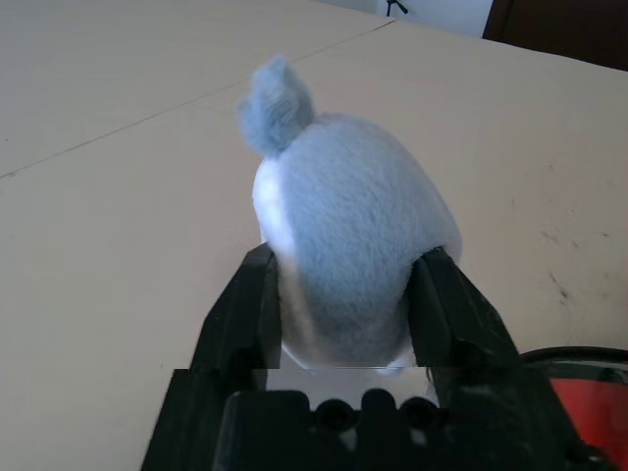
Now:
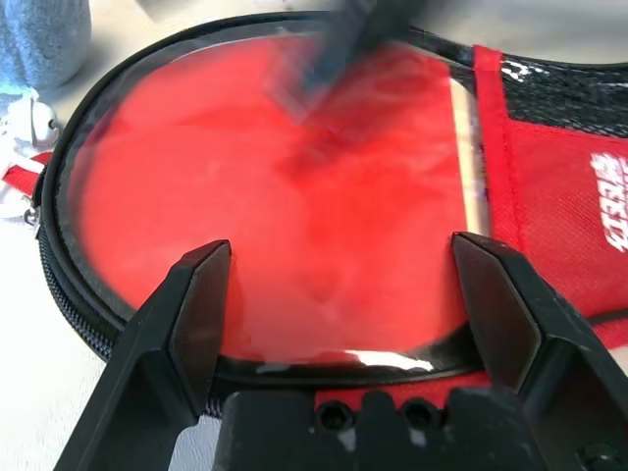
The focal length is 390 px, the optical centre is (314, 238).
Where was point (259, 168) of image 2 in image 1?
out of view
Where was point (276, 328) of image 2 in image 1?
out of view
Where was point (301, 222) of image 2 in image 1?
out of view
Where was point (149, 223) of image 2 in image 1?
out of view
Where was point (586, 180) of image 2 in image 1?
out of view
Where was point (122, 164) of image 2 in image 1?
out of view
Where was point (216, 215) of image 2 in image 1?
out of view
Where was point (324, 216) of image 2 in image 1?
out of view
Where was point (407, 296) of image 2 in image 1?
out of view
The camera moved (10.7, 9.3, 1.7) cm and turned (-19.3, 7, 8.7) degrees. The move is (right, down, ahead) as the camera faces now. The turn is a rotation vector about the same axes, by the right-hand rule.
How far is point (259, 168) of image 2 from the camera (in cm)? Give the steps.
Match in image 1: out of view, so can't triangulate
Depth ≈ 14.5 cm
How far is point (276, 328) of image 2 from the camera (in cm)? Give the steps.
Match in image 1: out of view, so can't triangulate
Depth ≈ 11.4 cm
